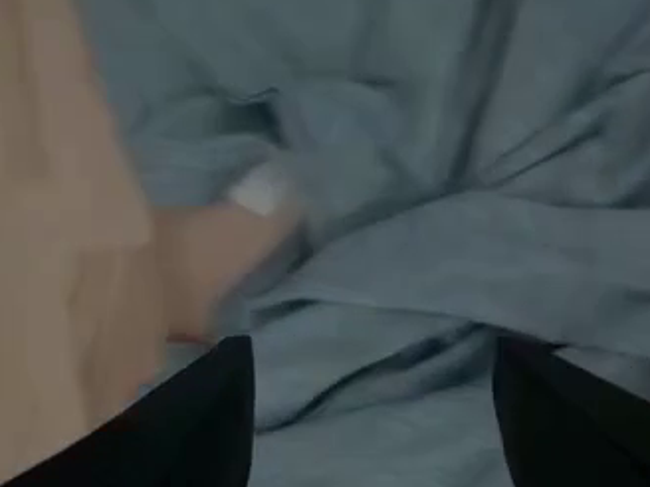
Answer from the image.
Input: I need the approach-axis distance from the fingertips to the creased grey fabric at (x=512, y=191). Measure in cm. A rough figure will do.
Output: The creased grey fabric at (x=512, y=191): 14 centimeters.
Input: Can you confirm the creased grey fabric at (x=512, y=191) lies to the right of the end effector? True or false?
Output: True.
